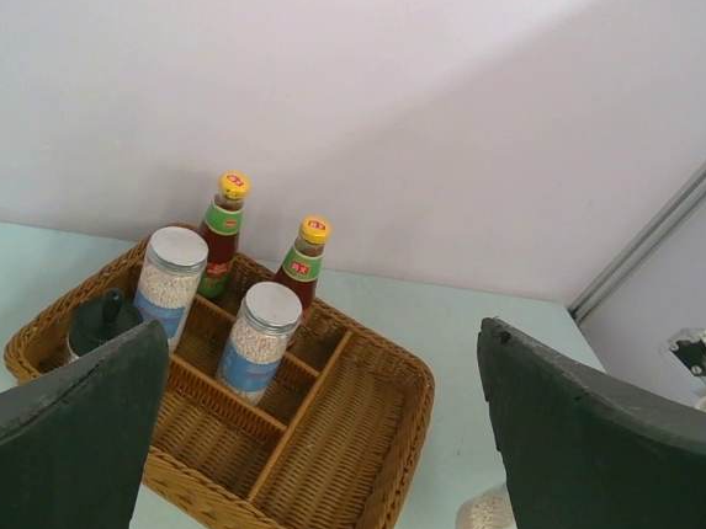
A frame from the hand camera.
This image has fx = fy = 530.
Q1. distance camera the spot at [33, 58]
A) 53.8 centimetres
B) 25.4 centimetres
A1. A

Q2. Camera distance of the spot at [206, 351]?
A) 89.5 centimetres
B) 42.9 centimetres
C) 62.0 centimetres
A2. C

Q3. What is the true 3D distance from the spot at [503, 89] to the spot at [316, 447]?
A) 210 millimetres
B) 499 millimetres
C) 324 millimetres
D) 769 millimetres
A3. B

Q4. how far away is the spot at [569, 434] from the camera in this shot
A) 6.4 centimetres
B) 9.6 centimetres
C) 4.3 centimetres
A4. B

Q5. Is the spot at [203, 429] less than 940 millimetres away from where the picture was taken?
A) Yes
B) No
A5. A

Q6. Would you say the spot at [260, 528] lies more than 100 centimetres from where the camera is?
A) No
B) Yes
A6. A

